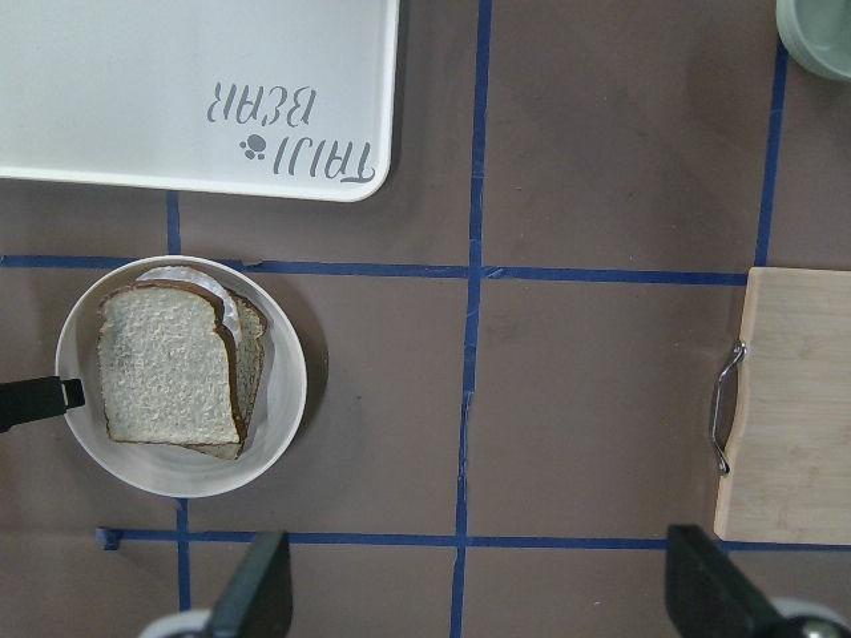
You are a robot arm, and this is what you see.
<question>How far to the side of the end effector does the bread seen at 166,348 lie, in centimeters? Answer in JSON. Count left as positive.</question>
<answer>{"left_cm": 20.9}</answer>
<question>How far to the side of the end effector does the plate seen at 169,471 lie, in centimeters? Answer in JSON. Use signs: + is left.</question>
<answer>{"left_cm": 22.8}</answer>
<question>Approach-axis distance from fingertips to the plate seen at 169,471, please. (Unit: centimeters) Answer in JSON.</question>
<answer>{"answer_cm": 34.3}</answer>
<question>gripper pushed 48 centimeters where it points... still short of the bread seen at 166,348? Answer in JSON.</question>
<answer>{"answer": false}</answer>
